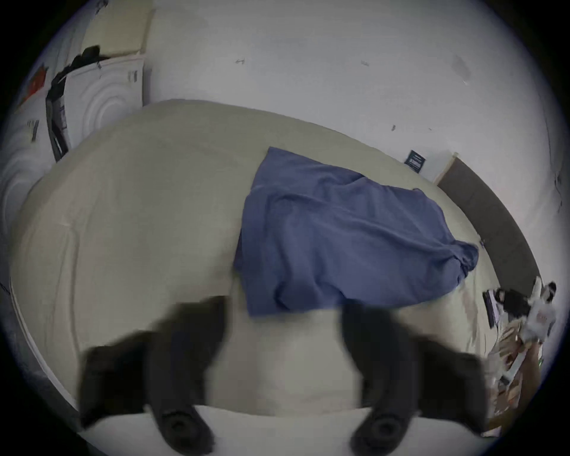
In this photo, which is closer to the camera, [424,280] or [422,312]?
[422,312]

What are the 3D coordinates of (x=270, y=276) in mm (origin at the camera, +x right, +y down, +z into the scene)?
(-16, 52, 178)

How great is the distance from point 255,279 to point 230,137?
384 mm

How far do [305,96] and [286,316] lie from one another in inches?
39.70

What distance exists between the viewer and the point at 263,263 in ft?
0.61

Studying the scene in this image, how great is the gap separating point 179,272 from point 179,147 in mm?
302

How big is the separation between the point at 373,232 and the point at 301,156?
0.779 feet

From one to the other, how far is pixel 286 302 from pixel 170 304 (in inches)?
4.62

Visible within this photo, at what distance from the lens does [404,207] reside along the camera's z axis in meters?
0.34

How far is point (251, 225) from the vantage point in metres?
0.21

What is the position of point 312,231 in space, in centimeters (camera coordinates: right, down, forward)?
(3.9, 0.3, 23.4)

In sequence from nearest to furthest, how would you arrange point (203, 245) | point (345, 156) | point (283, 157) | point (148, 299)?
point (148, 299) < point (203, 245) < point (283, 157) < point (345, 156)

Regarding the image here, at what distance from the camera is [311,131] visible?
641mm

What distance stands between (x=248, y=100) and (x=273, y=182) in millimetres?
821

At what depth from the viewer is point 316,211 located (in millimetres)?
259

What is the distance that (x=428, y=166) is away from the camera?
93.8 centimetres

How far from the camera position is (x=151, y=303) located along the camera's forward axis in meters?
0.12

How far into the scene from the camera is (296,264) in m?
0.19

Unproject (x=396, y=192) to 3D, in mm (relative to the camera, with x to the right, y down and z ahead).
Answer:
(285, -93, 367)

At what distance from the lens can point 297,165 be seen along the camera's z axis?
0.34 meters

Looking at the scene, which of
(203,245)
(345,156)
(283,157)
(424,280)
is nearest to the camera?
(203,245)

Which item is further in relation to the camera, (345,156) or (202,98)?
(202,98)

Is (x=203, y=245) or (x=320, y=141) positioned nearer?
(x=203, y=245)
